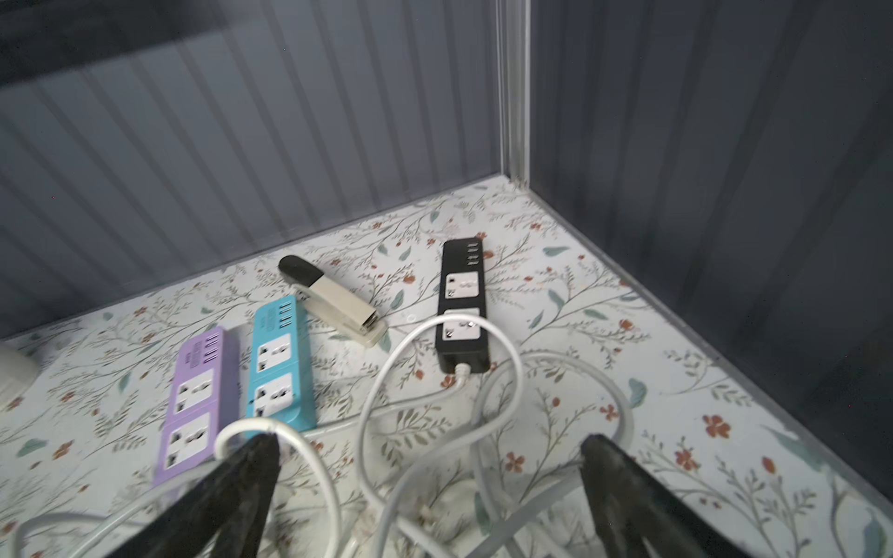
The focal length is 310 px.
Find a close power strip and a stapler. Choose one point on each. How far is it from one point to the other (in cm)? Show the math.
Close power strip: pixel (203, 408), depth ≈ 28.7 cm
Stapler: pixel (330, 301), depth ≈ 33.5 cm
Offset across the image ≈ 13.4 cm
Depth offset = 33.5 - 28.7 = 4.8 cm
Distance = √(offset across the image² + depth offset²) = √(13.4² + 4.8²) = 14.2 cm
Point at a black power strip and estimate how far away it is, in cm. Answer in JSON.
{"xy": [460, 338], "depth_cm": 28.6}
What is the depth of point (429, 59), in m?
0.457
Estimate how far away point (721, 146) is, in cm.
23.9
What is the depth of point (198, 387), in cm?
30.7
